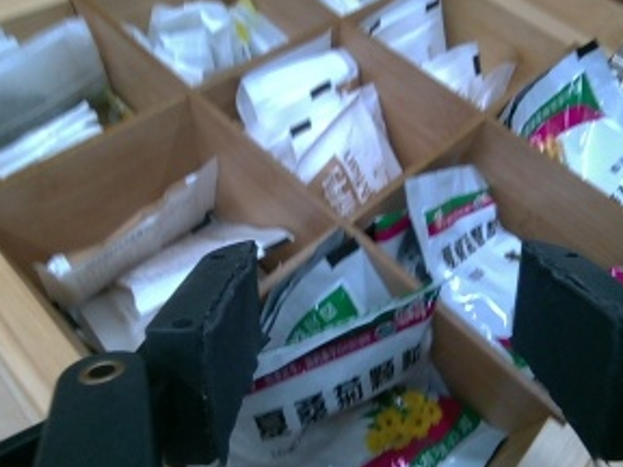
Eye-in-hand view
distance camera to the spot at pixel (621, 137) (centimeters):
17.5
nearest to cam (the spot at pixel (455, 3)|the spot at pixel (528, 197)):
spot at pixel (528, 197)
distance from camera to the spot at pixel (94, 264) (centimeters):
14.4
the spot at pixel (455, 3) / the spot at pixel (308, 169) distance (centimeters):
12.2
